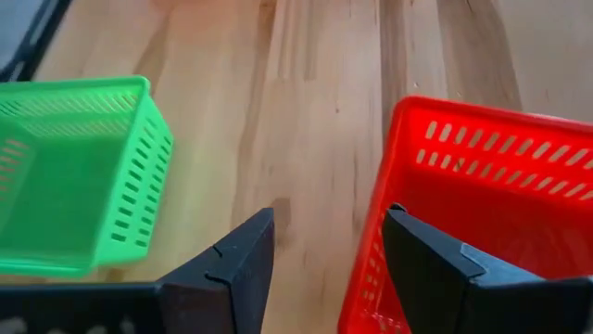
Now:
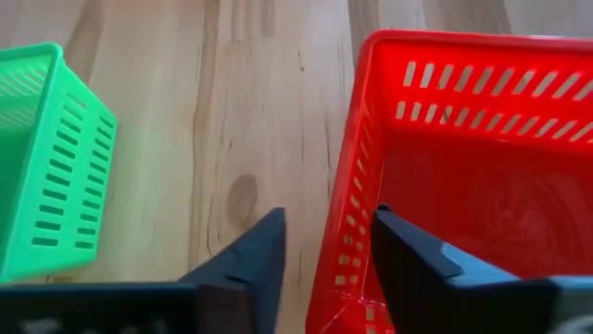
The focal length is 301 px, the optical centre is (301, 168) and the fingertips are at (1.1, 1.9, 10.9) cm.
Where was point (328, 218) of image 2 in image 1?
[359, 243]
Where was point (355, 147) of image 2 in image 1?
[383, 187]
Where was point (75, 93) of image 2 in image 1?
[152, 117]
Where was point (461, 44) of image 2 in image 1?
[475, 113]
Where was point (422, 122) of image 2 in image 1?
[438, 167]
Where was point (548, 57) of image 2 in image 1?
[544, 131]
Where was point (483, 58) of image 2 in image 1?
[492, 125]
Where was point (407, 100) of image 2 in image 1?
[427, 149]
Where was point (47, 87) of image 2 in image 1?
[135, 113]
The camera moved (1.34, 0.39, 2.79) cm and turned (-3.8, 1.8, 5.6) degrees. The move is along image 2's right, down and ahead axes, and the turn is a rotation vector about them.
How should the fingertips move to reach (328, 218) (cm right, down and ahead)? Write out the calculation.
Match in image 1: (359, 243)
Lens distortion: small
Corrected for the turn = (359, 243) rotated by (3.8, -1.8, -5.6) degrees = (354, 216)
Shift in x = 354 - 328 = 26 px
Pixels from centre = 354 - 301 = 53 px
Depth = (focal length * move right - pixels from centre * move ahead) / shift = (301 * 1.34 - 53 * 2.79) / 26 = (403.34 - 147.87) / 26 = 255.47 / 26 = 9.8 cm
Right of the camera = (x - centre x) * depth / focal length = (328 - 301) * 9.8 / 301 = 0.9 cm
Down from the camera = (y - centre y) * depth / focal length = (218 - 168) * 9.8 / 301 = 1.6 cm
From the fingertips = (right, down, depth) - fingertips = (0.9, 1.6, 9.8) - (1.1, 1.9, 10.9) = (-0.2, -0.3, -1.1) cm
Between the fingers? yes
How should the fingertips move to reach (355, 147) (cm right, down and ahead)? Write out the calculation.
Match in image 1: (383, 187)
Lens distortion: small
Corrected for the turn = (383, 187) rotated by (3.8, -1.8, -5.6) degrees = (373, 159)
Shift in x = 373 - 355 = 18 px
Pixels from centre = 373 - 301 = 72 px
Depth = (focal length * move right - pixels from centre * move ahead) / shift = (301 * 1.34 - 72 * 2.79) / 18 = (403.34 - 200.88) / 18 = 202.46 / 18 = 11.2 cm
Right of the camera = (x - centre x) * depth / focal length = (355 - 301) * 11.2 / 301 = 2.0 cm
Down from the camera = (y - centre y) * depth / focal length = (147 - 168) * 11.2 / 301 = -0.8 cm
From the fingertips = (right, down, depth) - fingertips = (2.0, -0.8, 11.2) - (1.1, 1.9, 10.9) = (0.9, -2.7, 0.3) cm
Between the fingers? no
